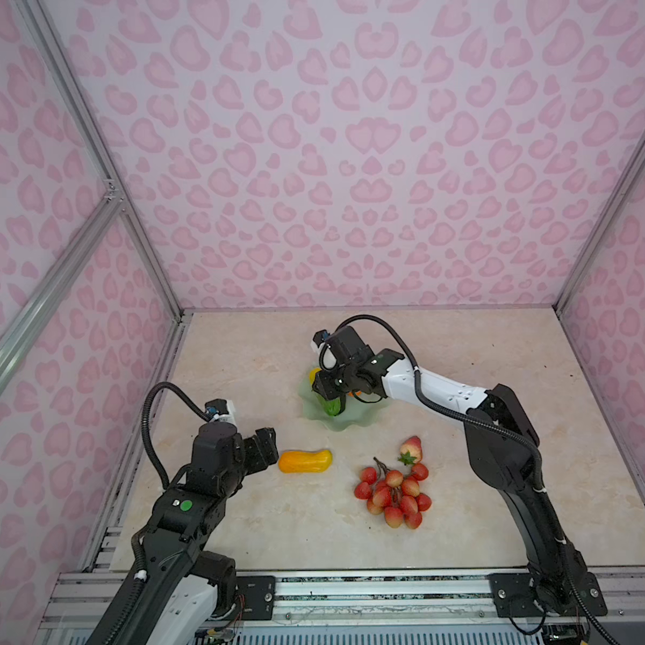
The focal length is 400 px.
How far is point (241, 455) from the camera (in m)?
0.694
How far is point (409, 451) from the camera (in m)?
0.889
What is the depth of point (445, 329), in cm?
118.8
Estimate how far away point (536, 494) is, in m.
0.600
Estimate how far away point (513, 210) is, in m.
1.022
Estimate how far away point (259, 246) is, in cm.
110.2
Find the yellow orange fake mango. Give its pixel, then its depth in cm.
(318, 460), 88.8 cm
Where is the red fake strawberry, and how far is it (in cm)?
(410, 450), 89.0 cm
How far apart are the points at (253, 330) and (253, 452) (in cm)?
55.4
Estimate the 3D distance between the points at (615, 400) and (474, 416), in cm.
70.9
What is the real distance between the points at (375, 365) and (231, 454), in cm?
28.2
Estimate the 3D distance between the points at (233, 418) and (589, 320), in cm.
101.0
